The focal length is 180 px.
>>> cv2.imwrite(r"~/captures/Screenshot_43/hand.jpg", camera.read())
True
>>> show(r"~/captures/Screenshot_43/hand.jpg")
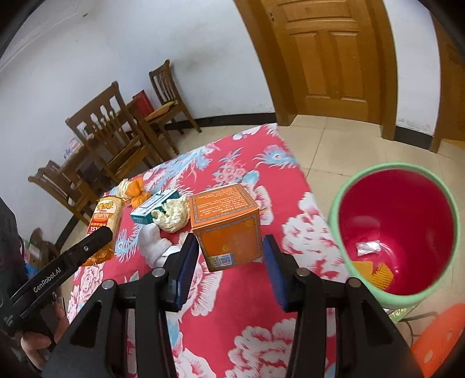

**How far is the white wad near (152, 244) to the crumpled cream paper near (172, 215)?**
57 mm.

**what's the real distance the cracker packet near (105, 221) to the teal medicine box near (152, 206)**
111 mm.

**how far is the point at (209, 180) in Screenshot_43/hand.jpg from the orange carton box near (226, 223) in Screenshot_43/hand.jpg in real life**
236 mm.

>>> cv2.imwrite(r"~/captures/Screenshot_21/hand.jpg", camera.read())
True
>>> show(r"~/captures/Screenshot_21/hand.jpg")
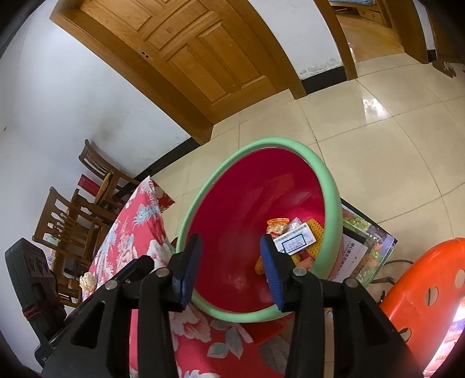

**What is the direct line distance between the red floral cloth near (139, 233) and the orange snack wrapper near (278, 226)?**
300 mm.

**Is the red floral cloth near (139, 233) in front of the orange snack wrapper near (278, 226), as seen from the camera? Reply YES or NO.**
YES.

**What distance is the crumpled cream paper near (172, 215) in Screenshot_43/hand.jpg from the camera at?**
263 mm.

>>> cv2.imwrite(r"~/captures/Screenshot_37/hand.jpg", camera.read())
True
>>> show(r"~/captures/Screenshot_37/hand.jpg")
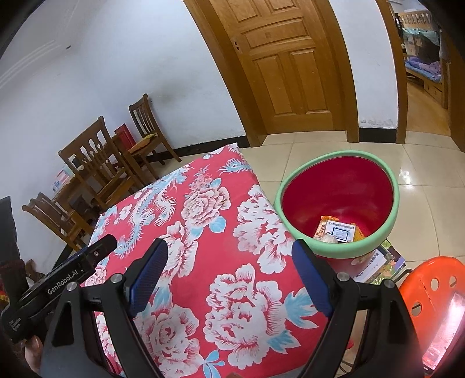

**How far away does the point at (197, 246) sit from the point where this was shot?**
291 mm.

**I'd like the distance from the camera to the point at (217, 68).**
1197 mm.

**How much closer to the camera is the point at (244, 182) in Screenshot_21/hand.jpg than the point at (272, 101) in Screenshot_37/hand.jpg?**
1113 mm.

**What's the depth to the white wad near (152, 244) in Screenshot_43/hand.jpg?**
226 mm.

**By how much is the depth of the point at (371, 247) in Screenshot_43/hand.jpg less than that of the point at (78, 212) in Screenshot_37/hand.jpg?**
964 mm.

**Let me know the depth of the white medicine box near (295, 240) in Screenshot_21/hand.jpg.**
348 mm.

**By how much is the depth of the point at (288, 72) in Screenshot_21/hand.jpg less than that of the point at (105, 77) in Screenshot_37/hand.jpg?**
658 mm.

